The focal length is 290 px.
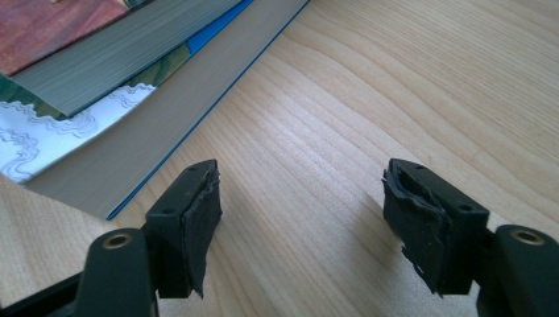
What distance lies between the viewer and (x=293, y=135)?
125 mm

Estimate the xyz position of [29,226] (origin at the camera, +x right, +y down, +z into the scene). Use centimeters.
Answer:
(-9.1, 2.5, 10.4)

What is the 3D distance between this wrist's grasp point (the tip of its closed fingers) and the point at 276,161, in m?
0.01

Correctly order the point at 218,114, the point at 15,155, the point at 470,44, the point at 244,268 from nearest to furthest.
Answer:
the point at 15,155
the point at 244,268
the point at 218,114
the point at 470,44

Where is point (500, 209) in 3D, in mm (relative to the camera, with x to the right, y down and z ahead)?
(85, 19, 109)

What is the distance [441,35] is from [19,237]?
8.48 inches

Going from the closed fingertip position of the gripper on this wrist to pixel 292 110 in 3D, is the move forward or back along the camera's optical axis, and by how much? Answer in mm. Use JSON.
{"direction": "forward", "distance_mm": 20}

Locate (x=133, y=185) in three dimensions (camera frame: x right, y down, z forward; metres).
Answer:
(-0.055, 0.010, 0.109)

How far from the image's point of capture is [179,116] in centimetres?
11.5

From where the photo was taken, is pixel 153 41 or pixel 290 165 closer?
pixel 153 41

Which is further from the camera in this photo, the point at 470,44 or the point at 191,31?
the point at 470,44

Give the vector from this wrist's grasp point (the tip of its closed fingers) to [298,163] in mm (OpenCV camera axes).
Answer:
(-1, -5, 6)

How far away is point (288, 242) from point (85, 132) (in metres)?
0.07

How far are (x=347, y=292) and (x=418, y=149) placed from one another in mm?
66

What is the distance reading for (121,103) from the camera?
9.1 centimetres

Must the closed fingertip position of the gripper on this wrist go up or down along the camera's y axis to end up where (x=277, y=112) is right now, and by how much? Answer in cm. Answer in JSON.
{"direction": "up", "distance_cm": 2.7}

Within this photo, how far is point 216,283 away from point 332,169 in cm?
6.1

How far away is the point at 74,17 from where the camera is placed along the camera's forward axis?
0.08 metres

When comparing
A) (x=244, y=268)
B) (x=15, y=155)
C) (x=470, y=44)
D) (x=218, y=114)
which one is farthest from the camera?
(x=470, y=44)

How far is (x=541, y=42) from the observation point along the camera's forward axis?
15.6 centimetres

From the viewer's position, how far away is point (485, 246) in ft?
0.21

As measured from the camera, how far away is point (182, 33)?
10.3 cm

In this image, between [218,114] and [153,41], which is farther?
[218,114]

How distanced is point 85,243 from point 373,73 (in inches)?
5.68

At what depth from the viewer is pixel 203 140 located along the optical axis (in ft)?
0.41

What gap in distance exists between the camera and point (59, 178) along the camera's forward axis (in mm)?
80

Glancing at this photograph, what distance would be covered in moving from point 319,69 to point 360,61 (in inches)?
0.88
